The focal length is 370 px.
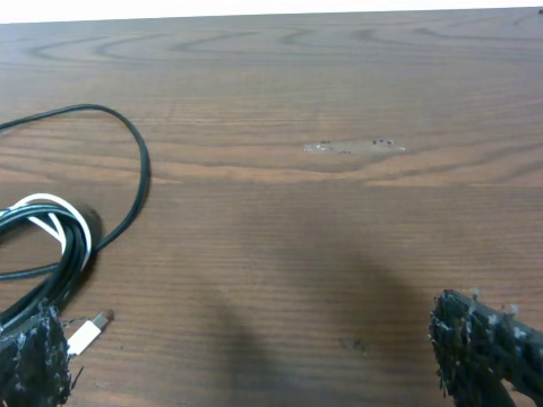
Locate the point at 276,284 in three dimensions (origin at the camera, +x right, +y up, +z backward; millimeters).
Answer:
(3, -49, -225)

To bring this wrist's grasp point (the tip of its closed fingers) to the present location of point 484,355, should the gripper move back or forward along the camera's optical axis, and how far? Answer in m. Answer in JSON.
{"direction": "back", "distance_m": 0.020}

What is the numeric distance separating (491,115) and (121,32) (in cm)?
45.8

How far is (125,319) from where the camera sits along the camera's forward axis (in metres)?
0.205

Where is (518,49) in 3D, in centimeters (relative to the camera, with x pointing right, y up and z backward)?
(28.2, 17.8, -44.5)

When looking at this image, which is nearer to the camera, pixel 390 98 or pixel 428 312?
pixel 428 312

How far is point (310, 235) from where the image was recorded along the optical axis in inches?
9.89

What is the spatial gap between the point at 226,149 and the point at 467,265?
19.5cm

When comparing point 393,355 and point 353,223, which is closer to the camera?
point 393,355

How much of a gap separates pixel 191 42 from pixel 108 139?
21.2cm

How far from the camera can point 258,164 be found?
30.0cm

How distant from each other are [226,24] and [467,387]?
52.0 centimetres

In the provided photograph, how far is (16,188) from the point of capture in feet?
0.907

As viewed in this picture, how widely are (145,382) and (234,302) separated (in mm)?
64

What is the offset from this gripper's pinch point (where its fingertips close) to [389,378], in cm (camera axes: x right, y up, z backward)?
(6.8, -5.3, -9.5)

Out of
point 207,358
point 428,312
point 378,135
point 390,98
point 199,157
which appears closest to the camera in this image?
point 207,358

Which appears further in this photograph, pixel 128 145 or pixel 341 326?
pixel 128 145

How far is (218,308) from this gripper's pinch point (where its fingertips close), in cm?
12.3

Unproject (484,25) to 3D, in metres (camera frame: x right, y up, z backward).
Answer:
(0.272, 0.229, -0.494)

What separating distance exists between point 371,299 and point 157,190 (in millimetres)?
170

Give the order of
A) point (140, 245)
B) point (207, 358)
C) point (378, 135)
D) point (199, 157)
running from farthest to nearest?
point (378, 135) → point (199, 157) → point (140, 245) → point (207, 358)

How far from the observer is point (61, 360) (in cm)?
9.1

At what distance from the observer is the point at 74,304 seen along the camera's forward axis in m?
0.210

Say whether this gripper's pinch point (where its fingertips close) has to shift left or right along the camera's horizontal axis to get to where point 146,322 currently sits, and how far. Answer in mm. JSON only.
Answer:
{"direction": "left", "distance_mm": 63}

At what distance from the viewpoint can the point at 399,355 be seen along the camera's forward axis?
0.198 m

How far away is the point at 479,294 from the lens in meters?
0.224

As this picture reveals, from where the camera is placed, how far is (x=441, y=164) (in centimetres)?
30.4
